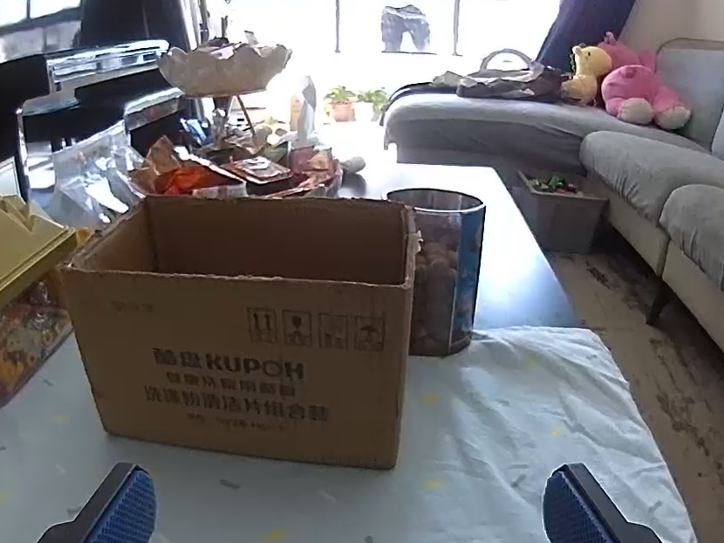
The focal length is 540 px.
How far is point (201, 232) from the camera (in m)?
0.45
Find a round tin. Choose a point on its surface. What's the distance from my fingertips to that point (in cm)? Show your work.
Where the fingertips would meet: pixel (355, 462), depth ≈ 12.9 cm
Round tin: pixel (443, 271), depth ≈ 46.7 cm
Forward = object depth − fingertip depth = 46.7 − 12.9 = 33.8 cm
Right of the fingertips ≈ 8.0 cm
Down from the fingertips ≈ -7.3 cm
Straight-line distance = √(forward² + right² + down²) = √(33.8² + 8.0² + (-7.3)²) = 35.5 cm
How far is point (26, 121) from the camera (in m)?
1.86
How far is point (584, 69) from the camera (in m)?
2.21
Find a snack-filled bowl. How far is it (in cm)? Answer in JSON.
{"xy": [237, 175], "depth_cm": 67.1}
